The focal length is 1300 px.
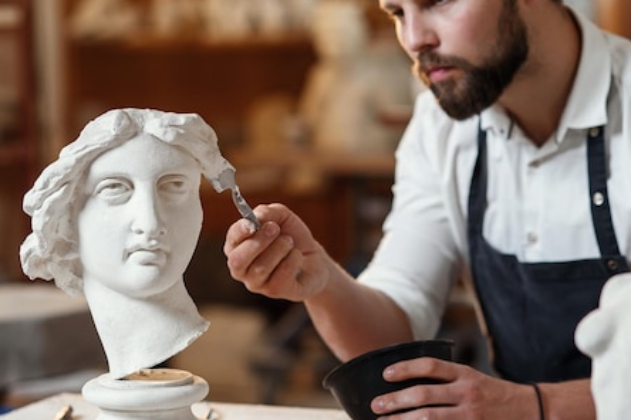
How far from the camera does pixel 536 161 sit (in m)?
2.31

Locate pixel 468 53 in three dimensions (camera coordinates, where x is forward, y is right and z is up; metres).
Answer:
(2.23, 0.26, 0.27)

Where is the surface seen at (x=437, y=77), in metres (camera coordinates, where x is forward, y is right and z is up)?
(2.24, 0.21, 0.23)

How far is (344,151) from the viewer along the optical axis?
17.1 feet

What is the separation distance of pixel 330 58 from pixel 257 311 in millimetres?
1198

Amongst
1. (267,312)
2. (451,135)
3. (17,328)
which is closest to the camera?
(451,135)

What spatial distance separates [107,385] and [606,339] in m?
0.72

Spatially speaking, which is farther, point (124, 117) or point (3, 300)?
point (3, 300)

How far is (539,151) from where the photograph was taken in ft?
7.54

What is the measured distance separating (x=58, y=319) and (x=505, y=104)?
4.53 feet

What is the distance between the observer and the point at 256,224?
1903 millimetres

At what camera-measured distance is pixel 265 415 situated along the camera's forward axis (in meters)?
2.08

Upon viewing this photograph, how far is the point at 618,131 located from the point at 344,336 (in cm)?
59

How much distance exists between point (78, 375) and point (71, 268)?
1.48 meters

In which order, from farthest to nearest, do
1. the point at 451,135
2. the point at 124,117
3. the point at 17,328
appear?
the point at 17,328 > the point at 451,135 > the point at 124,117

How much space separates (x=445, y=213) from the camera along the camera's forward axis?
246 cm

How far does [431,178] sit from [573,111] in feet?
1.09

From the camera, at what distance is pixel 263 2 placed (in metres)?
5.52

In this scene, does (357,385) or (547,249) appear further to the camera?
(547,249)

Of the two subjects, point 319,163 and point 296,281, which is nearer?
point 296,281

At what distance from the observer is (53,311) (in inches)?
127

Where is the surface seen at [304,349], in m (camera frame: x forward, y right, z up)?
(5.49, -0.04, -0.59)

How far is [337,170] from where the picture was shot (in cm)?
532
